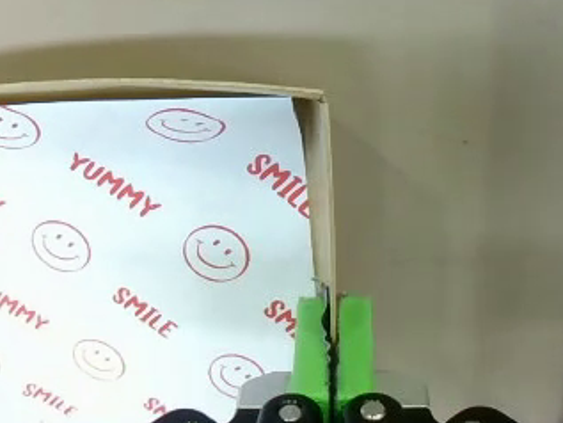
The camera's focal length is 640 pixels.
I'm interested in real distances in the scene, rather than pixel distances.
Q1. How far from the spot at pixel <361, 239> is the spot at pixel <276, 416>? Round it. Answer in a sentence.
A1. The direct distance between the spot at pixel <276, 416> and the spot at pixel <361, 239> works out to 7cm.

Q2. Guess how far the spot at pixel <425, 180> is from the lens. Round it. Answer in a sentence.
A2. From the viewpoint of this photo, the spot at pixel <425, 180> is 15cm away.

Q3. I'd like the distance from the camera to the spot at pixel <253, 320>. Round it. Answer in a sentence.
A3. The distance from the camera to the spot at pixel <253, 320> is 18cm.

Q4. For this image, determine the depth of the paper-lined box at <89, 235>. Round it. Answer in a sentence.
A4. The paper-lined box at <89, 235> has a depth from the camera of 17cm.

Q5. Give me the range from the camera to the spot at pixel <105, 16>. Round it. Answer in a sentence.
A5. From the viewpoint of this photo, the spot at pixel <105, 16> is 15cm away.

